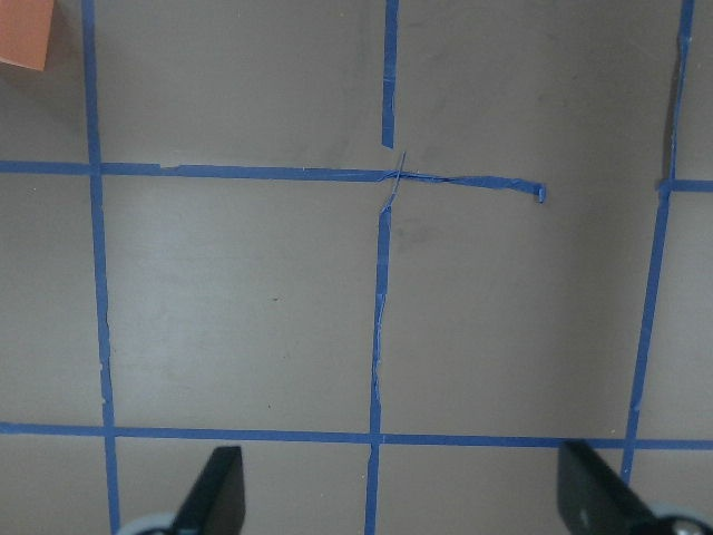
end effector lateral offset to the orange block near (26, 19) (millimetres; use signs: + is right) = -262
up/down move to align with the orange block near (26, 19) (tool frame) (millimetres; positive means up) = 220
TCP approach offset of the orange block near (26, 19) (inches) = 9.6
